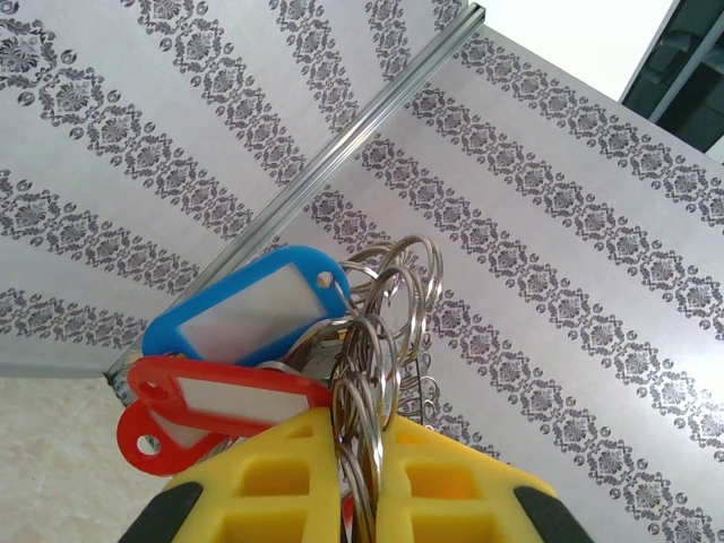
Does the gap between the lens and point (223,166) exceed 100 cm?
Nope.
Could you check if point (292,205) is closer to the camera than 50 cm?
Nope.
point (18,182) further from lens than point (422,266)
Nope.
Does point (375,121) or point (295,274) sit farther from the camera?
Point (375,121).
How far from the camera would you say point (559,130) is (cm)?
Approximately 75 cm.
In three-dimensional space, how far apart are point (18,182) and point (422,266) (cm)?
Approximately 56 cm.
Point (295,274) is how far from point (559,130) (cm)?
Approximately 78 cm.
